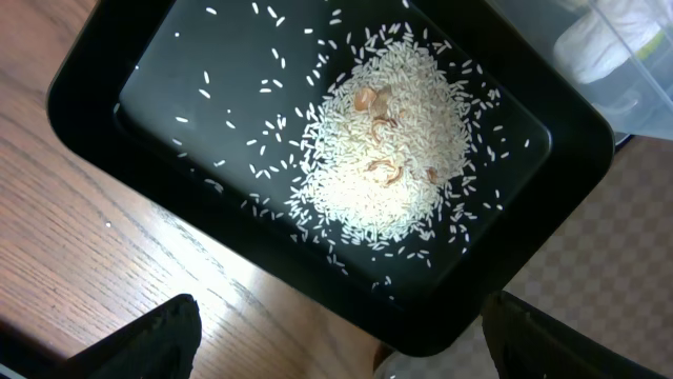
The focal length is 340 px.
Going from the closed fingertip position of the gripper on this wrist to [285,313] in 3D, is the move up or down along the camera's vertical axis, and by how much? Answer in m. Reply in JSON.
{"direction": "down", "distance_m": 0.059}

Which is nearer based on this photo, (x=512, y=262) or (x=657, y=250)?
(x=512, y=262)

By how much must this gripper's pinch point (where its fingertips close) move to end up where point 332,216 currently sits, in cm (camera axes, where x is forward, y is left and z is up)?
(14.2, 0.4, 1.6)

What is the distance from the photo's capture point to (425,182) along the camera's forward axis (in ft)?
0.761

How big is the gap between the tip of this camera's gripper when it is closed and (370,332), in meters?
0.137

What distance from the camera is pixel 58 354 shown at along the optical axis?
9.79 inches

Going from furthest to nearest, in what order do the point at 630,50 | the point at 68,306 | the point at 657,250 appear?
1. the point at 657,250
2. the point at 68,306
3. the point at 630,50

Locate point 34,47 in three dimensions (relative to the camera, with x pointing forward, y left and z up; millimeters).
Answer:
(196, 177, 82)

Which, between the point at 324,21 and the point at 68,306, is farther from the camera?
the point at 68,306

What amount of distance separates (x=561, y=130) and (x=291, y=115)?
0.583 feet

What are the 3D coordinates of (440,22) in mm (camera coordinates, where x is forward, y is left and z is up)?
(207, -61, 102)

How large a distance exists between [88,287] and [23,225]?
57mm

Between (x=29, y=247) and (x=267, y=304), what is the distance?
0.163 metres

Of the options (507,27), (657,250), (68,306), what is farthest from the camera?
(657,250)

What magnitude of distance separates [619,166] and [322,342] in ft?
0.844

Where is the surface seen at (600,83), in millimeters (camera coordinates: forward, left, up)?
(210, -162, 66)

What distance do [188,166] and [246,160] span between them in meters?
0.037

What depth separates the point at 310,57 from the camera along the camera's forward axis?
20.9cm

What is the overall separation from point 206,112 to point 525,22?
202 millimetres

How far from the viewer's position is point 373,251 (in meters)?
0.247

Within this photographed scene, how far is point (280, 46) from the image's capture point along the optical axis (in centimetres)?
20.6

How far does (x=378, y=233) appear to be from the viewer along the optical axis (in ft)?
0.796

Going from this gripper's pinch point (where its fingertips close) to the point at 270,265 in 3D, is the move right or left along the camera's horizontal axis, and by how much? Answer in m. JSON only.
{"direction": "left", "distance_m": 0.040}

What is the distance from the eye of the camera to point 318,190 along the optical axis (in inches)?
9.07

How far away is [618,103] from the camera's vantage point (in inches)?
8.71

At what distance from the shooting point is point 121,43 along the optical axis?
18.5cm
